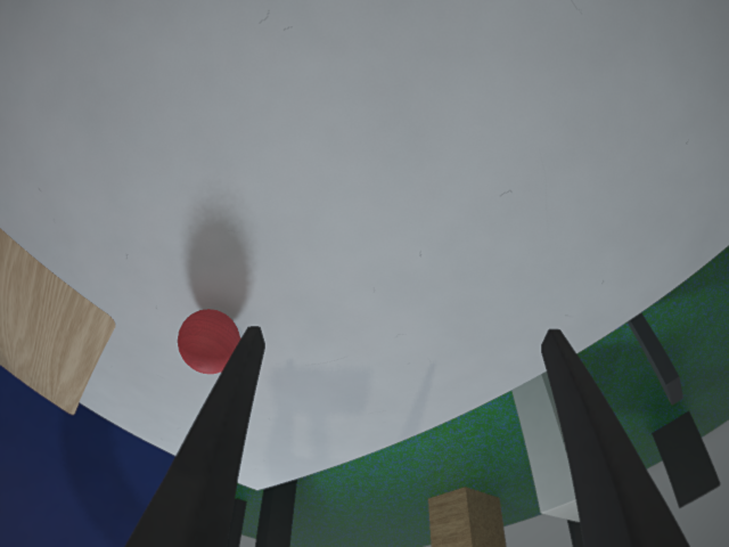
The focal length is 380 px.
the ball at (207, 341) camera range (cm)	20
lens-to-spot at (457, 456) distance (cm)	208
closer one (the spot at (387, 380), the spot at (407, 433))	spot at (387, 380)
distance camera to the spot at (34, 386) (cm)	32
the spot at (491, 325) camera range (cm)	23
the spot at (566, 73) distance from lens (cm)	13
